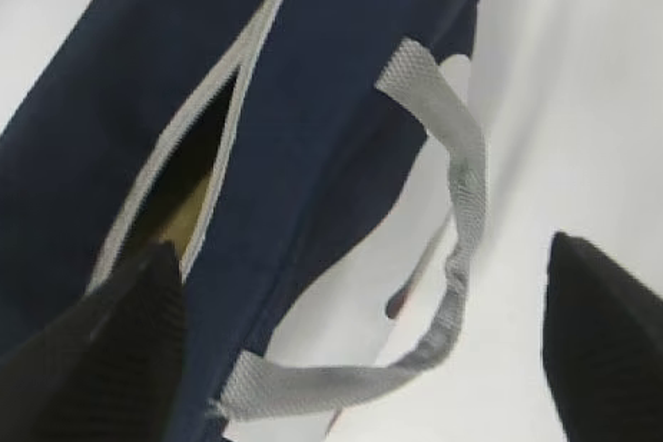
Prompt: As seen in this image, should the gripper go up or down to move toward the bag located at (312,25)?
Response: Up

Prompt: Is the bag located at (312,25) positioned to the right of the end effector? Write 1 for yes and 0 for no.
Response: 0

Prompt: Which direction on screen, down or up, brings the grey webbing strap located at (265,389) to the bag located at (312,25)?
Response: Up

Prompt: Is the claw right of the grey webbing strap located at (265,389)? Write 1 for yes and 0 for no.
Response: 1

